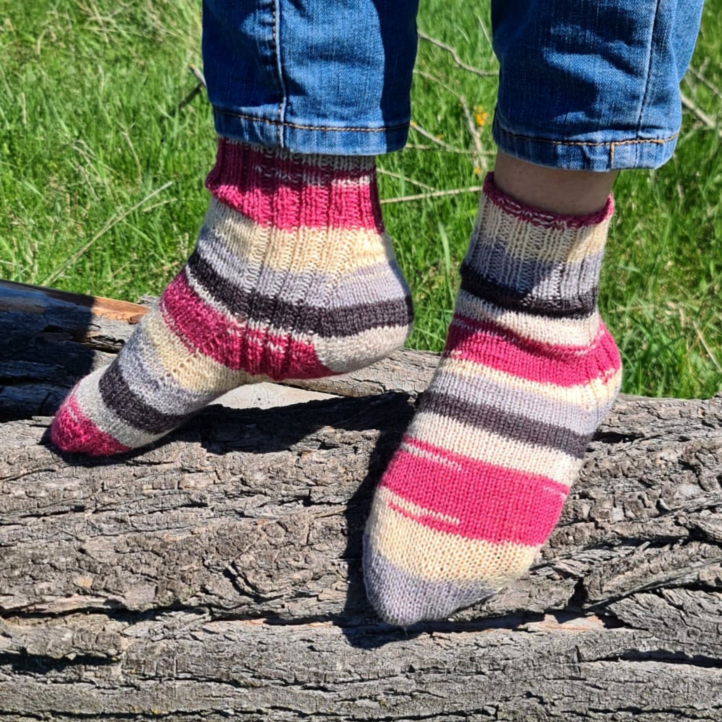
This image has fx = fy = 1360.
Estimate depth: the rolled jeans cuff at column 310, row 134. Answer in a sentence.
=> The rolled jeans cuff at column 310, row 134 is at a depth of 64.5 cm.
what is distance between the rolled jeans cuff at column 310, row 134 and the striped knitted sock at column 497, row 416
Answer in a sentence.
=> Measured in 3D, the distance from the rolled jeans cuff at column 310, row 134 to the striped knitted sock at column 497, row 416 is 17.2 cm.
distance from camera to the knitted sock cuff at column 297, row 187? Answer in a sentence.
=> Relative to the camera, the knitted sock cuff at column 297, row 187 sits at a depth of 67.3 cm.
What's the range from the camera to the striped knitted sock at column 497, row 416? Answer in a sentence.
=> The striped knitted sock at column 497, row 416 sits 69.3 cm from the camera.
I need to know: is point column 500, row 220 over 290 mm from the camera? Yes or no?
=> Yes
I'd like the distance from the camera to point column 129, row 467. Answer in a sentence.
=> The distance from the camera to point column 129, row 467 is 74.7 cm.
